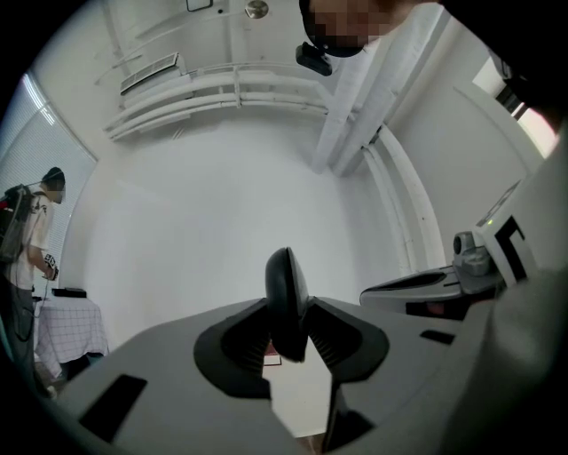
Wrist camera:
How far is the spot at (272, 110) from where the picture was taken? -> The spot at (272, 110) lies at roughly 1455 millimeters from the camera.
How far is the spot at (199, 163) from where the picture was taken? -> The spot at (199, 163) lies at roughly 1029 millimeters from the camera.
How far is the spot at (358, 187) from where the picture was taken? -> The spot at (358, 187) lies at roughly 1108 millimeters from the camera.
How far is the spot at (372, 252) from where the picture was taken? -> The spot at (372, 252) lies at roughly 908 millimeters from the camera.
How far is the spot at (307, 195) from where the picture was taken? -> The spot at (307, 195) lies at roughly 1014 millimeters from the camera.
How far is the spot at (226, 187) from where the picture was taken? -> The spot at (226, 187) lies at roughly 966 millimeters from the camera.
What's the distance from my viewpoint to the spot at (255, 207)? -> The estimated depth of the spot at (255, 207) from the camera is 933 millimeters.
